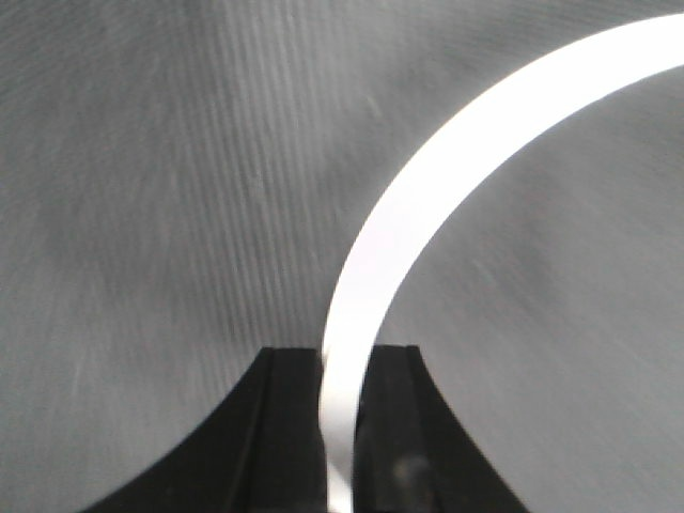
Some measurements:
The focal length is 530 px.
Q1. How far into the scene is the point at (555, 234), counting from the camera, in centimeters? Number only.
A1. 13.1

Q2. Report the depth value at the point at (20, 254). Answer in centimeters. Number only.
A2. 12.7

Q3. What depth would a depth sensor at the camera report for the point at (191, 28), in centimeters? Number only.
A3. 11.1

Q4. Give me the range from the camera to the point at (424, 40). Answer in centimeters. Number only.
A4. 11.4

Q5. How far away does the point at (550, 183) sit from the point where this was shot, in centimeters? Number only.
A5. 12.6

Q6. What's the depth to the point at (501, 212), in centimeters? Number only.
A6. 12.8

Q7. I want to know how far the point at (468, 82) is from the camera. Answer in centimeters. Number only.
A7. 11.7

